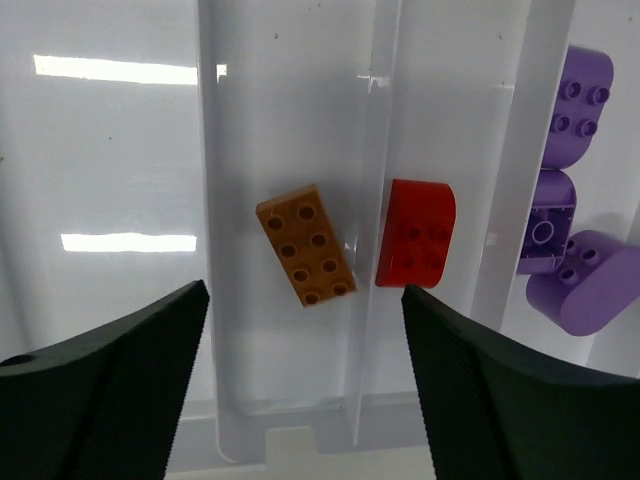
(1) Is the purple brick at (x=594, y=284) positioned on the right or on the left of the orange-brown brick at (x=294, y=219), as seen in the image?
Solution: right
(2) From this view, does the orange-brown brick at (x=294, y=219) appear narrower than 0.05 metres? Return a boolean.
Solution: True
